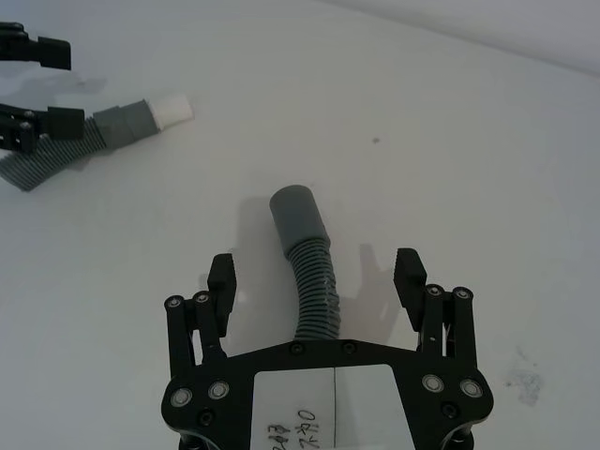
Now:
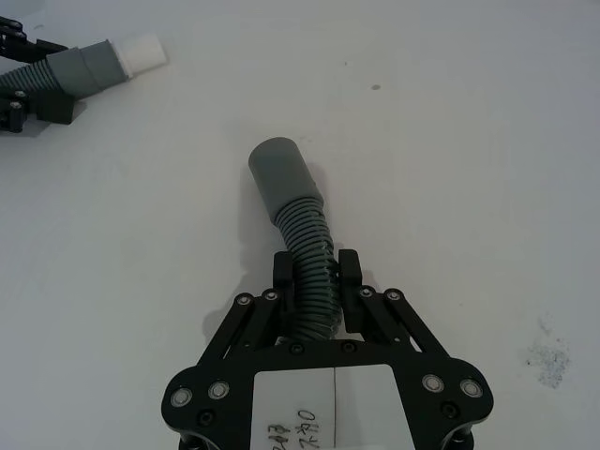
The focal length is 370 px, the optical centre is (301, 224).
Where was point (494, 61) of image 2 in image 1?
[476, 120]
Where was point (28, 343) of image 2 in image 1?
[73, 365]
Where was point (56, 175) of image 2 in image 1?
[97, 216]
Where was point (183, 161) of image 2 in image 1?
[208, 205]
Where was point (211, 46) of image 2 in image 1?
[231, 103]
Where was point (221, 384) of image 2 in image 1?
on the gripper
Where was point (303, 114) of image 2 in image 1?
[312, 165]
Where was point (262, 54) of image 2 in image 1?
[276, 111]
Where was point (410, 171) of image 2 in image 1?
[405, 215]
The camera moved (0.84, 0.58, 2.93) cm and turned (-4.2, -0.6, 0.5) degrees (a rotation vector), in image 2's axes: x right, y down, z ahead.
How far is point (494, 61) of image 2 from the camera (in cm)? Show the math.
Same point in image 1: (476, 120)
Lens distortion: small
Corrected for the turn = (476, 120) rotated by (4.2, 0.6, -0.5) degrees = (484, 88)
Parallax in y = 88 - 61 = 27 px
Pixels from centre = 88 - 224 = -136 px
Depth = (focal length · move down - pixels from centre · move ahead) / parallax = (370 · 0.58 - (-136) · 2.93) / 27 = (214.6 - (-398.48)) / 27 = 613.08 / 27 = 22.7 cm
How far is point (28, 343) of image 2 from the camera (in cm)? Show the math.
Same point in image 1: (73, 365)
Lens distortion: small
Corrected for the turn = (73, 365) rotated by (4.2, 0.6, -0.5) degrees = (85, 336)
Parallax in x = 85 - 28 = 57 px
Pixels from centre = 85 - 301 = -216 px
Depth = (focal length · move right - pixels from centre · move ahead) / parallax = (370 · 0.84 - (-216) · 2.93) / 57 = (310.8 - (-632.88)) / 57 = 943.68 / 57 = 16.6 cm
